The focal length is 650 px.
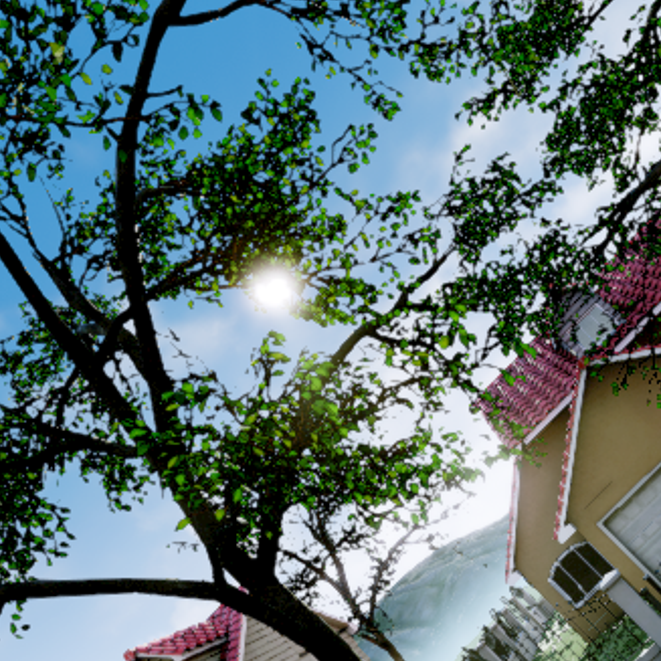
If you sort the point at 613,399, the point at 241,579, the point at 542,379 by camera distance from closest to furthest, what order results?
the point at 241,579 → the point at 613,399 → the point at 542,379

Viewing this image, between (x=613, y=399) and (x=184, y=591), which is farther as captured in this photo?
(x=613, y=399)

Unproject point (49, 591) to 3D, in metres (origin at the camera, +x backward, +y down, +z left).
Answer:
(-7.92, 3.13, 3.26)

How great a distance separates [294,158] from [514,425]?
9.07 metres

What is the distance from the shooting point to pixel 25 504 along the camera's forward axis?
36.8 ft

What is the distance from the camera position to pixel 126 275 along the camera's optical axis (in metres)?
10.7

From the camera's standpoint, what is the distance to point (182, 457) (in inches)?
266

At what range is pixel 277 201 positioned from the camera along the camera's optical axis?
10.5m

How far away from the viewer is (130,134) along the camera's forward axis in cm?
1046

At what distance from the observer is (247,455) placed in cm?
792

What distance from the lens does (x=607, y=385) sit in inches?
589

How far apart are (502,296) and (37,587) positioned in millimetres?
10745

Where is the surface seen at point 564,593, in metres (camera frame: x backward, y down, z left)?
(-19.45, 8.73, -7.75)

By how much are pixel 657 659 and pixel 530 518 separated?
10.9m

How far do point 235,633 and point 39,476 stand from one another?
10258mm

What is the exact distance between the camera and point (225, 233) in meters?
10.6

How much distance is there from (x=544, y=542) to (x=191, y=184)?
15359mm

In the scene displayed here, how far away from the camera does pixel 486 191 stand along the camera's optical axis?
13845 millimetres

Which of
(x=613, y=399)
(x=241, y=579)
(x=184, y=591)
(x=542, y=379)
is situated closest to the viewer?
(x=184, y=591)

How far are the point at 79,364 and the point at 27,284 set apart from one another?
4.03 ft

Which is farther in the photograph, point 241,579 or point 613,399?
point 613,399

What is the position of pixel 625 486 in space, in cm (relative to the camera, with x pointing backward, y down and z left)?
(-1424, 372, -709)
